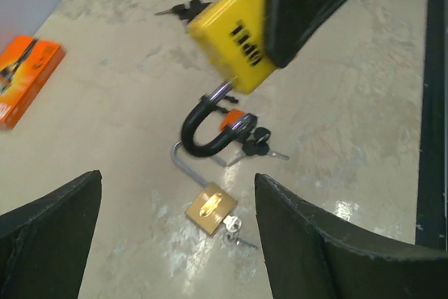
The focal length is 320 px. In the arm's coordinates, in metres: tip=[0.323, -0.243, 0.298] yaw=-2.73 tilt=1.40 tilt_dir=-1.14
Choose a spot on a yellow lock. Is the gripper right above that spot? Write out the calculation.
Yellow lock: at (227, 29)
Going straight down, the gripper lands at: (214, 272)
Offset right in the picture ≈ 0.027 m
Offset up in the picture ≈ 0.058 m
Picture right, in the arm's axes = (cos(yaw), sin(yaw)) = (cos(-2.73), sin(-2.73)) = (-0.916, -0.400)
Picture up, in the arm's axes = (-sin(yaw), cos(yaw)) = (0.400, -0.916)
Move = offset right * picture right + offset up * picture up = 0.027 * (-0.916, -0.400) + 0.058 * (0.400, -0.916) = (-0.002, -0.064) m
Target = tip + move = (0.323, -0.243) + (-0.002, -0.064) = (0.321, -0.307) m
Length of the move = sqrt((-0.002)^2 + (-0.064)^2) = 0.064 m
Lined up (within 0.02 m)? 0.064 >= 0.02, so no
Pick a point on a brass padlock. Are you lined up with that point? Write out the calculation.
Brass padlock: at (211, 209)
Going straight down, the gripper lands at: (214, 272)
Offset right in the picture ≈ 0.000 m
Offset up in the picture ≈ 0.072 m
Picture right, in the arm's axes = (cos(yaw), sin(yaw)) = (cos(-2.73), sin(-2.73)) = (-0.916, -0.400)
Picture up, in the arm's axes = (-sin(yaw), cos(yaw)) = (0.400, -0.916)
Move = offset right * picture right + offset up * picture up = 0.000 * (-0.916, -0.400) + 0.072 * (0.400, -0.916) = (0.029, -0.066) m
Target = tip + move = (0.323, -0.243) + (0.029, -0.066) = (0.352, -0.309) m
Length of the move = sqrt(0.029^2 + (-0.066)^2) = 0.072 m
Lined up (within 0.02 m)? 0.072 >= 0.02, so no
